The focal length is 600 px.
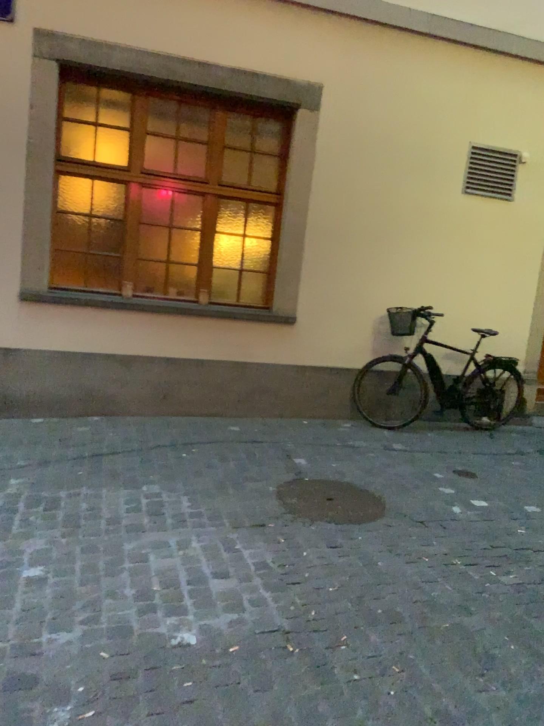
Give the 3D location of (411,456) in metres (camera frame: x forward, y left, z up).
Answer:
(4.96, -1.15, -0.83)

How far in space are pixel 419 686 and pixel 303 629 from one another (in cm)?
50

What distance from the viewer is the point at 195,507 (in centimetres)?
360

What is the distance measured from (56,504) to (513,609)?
2456 mm

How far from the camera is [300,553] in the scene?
311 centimetres

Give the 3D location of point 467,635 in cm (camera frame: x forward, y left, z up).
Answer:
(243, -79, -113)

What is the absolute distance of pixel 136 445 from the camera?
15.1ft

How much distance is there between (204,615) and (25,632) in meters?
0.68

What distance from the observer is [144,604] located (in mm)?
2516

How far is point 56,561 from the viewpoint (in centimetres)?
283

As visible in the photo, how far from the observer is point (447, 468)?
475cm

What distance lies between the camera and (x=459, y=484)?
4383 mm

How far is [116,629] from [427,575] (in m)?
1.49

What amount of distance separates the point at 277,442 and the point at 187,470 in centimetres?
101

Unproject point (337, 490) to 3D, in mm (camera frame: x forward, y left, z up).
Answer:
(4066, -446, -912)

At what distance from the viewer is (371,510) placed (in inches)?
148

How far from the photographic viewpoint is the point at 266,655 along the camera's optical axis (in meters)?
2.22
